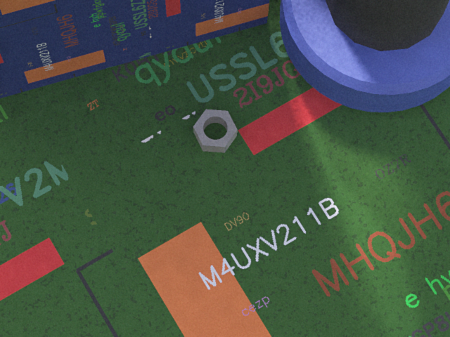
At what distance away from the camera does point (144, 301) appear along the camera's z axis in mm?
656

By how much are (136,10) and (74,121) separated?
0.081 metres

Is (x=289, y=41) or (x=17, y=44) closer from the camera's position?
(x=17, y=44)

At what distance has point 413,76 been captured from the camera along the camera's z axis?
2.146ft

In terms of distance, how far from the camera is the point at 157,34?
2.187ft

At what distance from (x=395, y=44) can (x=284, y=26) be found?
59 millimetres

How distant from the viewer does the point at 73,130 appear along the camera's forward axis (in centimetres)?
68.1

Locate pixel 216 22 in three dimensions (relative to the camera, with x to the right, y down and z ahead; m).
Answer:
(-0.004, -0.074, 0.675)

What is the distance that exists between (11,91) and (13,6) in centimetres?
10.0

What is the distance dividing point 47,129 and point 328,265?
0.159 metres

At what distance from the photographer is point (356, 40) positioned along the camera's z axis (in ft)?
2.149

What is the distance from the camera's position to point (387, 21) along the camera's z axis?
2.041 ft

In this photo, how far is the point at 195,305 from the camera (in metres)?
0.656

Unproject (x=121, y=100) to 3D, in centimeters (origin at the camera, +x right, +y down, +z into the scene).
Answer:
(-5.3, -3.5, 68.6)

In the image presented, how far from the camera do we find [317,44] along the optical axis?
0.658 meters

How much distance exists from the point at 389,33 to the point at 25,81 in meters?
0.184

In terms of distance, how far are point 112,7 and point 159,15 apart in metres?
0.033

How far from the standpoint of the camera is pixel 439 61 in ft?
2.154

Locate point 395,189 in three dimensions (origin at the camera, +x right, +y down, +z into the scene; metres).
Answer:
(0.086, 0.011, 0.674)
